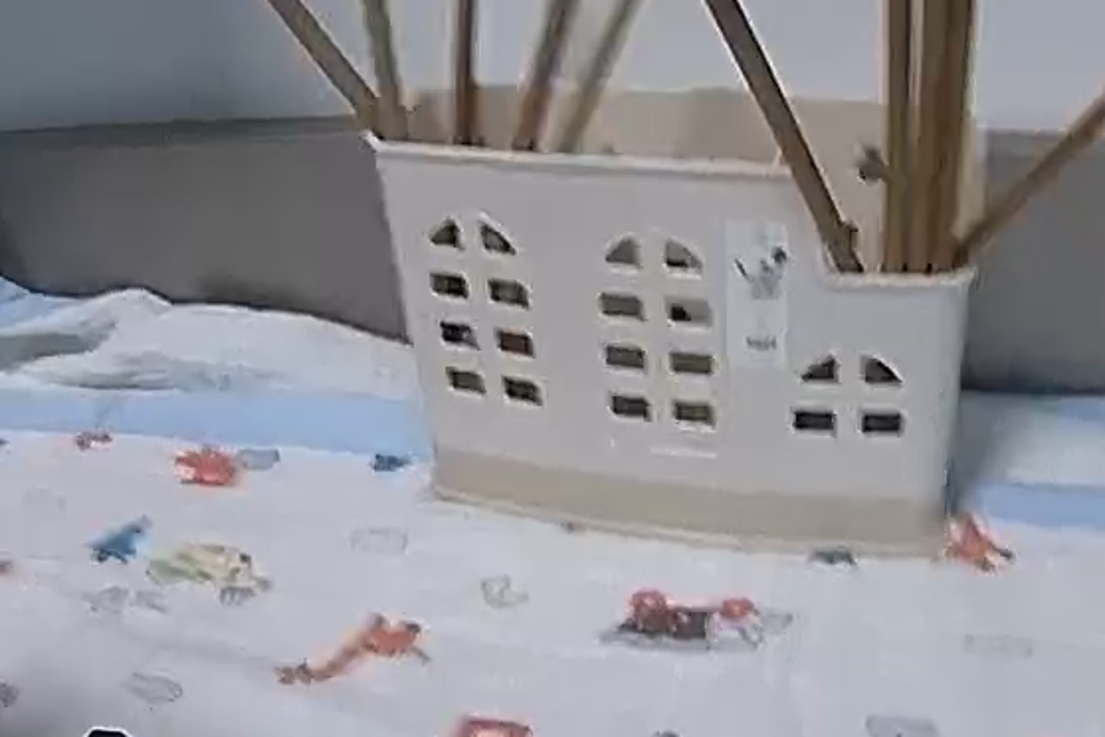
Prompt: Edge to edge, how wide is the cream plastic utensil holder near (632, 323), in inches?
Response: 7 in

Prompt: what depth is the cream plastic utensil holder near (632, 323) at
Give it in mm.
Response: 392 mm

